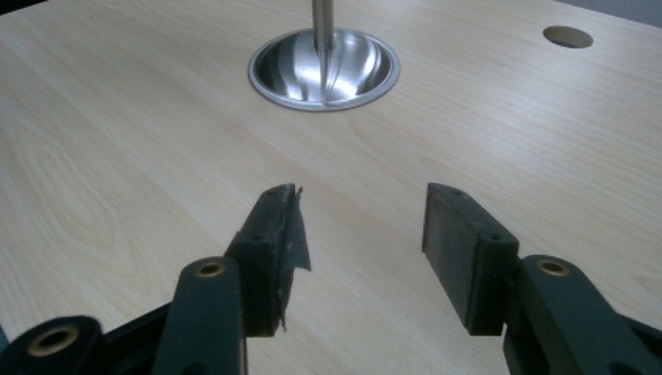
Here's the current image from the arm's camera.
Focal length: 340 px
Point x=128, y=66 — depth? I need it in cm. Estimated at 34.5 cm.
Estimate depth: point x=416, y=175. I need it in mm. Looks like 248 mm.
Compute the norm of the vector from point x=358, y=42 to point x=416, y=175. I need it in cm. Somewhere around 17.3 cm.
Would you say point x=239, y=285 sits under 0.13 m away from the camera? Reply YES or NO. YES.
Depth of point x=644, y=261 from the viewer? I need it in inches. Somewhere near 8.0 in.
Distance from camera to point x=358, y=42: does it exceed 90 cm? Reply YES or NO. NO.
